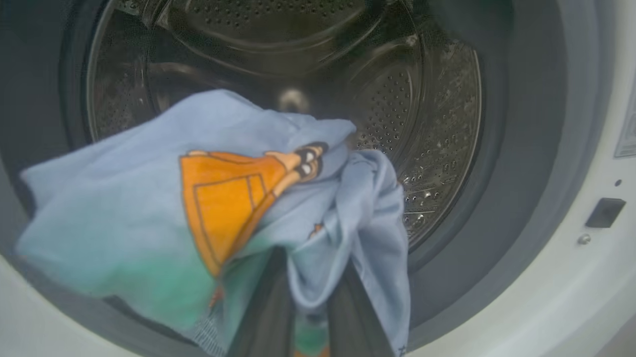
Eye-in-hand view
What's the distance from my viewpoint to the point at 586,34? Tell me briefly.

Maybe 4.6 inches.

Distance of the point at 559,152 from the lens? Tell me briefly.

Around 5.5 inches.

What is the depth value of the point at 494,312? Answer in a sentence.

That's 7.6 inches.

distance from camera to the point at 570,132? Tell me briefly.

Estimated at 5.4 inches.

